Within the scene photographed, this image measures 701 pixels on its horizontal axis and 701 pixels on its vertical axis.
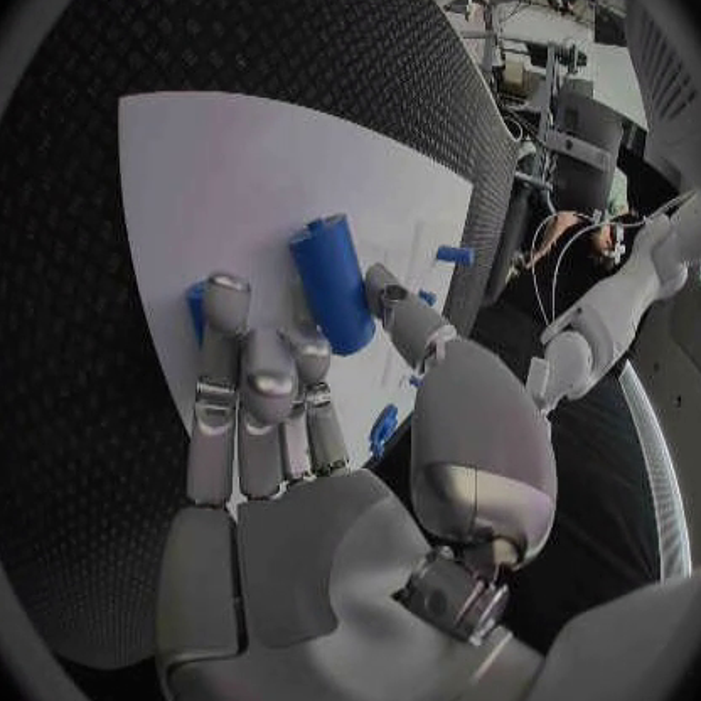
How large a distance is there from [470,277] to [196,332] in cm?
51.3

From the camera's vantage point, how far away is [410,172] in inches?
6.77

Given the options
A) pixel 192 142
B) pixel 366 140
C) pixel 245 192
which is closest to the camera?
pixel 192 142

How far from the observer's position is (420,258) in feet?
0.755

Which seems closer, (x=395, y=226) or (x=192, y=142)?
(x=192, y=142)

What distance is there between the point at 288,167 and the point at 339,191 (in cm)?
3.9

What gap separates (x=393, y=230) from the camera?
0.186m

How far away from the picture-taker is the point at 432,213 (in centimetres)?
22.1

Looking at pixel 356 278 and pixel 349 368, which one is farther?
pixel 349 368

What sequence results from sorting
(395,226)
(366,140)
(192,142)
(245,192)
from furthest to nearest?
(395,226)
(366,140)
(245,192)
(192,142)

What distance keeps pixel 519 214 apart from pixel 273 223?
58.99 inches

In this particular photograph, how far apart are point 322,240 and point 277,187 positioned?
3.5 centimetres

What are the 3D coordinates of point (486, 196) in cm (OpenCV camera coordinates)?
(26.1, -23.5, 34.8)

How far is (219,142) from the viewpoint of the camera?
0.075 m

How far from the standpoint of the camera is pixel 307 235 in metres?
0.113

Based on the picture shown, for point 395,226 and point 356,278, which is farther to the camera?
point 395,226

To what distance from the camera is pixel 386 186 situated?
0.159 m

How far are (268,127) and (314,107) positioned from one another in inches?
1.25

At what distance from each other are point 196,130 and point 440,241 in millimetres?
267

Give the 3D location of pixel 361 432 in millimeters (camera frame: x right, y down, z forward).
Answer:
(16, 93, 315)

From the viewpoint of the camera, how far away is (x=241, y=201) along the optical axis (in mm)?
95

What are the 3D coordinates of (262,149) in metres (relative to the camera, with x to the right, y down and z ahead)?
(-0.044, -0.080, 0.090)

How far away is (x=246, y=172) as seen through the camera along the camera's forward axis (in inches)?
3.55
